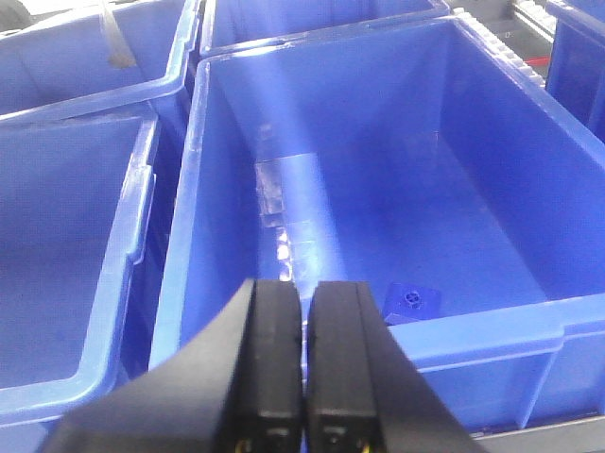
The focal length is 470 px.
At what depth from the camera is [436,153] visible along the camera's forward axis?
66.7 centimetres

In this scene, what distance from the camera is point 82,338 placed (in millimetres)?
496

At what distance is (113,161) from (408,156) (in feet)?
1.302

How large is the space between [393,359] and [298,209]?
53.1 centimetres

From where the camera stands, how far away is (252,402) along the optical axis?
82mm

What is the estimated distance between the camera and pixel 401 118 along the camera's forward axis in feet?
2.258

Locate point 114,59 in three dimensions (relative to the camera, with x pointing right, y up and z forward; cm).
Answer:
(-30.3, 25.3, 80.8)

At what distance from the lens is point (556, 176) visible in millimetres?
418

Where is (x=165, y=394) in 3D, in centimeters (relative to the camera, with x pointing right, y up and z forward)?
(-1.8, -2.8, 6.9)

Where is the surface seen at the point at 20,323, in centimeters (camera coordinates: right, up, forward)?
(-30.3, -13.1, 52.6)

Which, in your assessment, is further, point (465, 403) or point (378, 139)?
point (378, 139)

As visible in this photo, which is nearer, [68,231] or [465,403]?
[465,403]

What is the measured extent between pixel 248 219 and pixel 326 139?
0.186 meters

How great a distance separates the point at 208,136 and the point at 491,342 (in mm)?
343

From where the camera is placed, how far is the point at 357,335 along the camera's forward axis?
0.095m

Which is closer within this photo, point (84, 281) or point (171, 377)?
point (171, 377)

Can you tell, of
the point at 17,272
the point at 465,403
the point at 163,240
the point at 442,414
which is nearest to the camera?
the point at 442,414

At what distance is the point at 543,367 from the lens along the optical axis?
29.2 centimetres

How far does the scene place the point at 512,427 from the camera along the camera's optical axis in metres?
0.359

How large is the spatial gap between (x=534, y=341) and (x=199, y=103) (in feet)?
1.335

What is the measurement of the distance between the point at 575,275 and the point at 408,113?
1.132ft

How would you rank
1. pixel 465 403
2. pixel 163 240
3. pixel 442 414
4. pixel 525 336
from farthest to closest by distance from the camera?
1. pixel 163 240
2. pixel 465 403
3. pixel 525 336
4. pixel 442 414

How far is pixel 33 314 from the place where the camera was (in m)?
0.534
